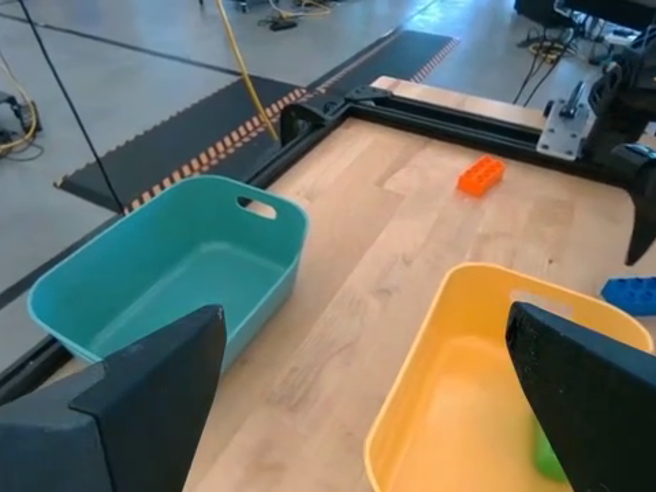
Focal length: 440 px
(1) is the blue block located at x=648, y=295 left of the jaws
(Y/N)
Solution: N.
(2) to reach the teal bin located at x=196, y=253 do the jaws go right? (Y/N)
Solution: N.
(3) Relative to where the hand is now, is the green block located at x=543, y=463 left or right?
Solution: Right, I think.
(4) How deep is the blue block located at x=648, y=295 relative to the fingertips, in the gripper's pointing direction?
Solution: Estimated 27.1 cm.
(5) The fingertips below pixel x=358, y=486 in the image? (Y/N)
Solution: N.
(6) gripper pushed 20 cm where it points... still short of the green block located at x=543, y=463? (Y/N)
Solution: N.
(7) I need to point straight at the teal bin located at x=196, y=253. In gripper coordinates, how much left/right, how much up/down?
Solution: In the gripper frame, pointing the fingers straight at the teal bin located at x=196, y=253 calls for a shift of 14.5 cm to the left and 10.3 cm down.
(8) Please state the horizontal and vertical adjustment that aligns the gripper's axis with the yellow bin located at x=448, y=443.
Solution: You'd move 7.8 cm to the right and 18.5 cm down.
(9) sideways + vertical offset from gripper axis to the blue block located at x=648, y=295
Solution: The sideways and vertical offset from the gripper's axis to the blue block located at x=648, y=295 is 28.7 cm to the right and 12.2 cm down.
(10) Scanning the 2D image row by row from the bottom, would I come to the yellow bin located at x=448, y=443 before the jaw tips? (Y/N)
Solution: Y.
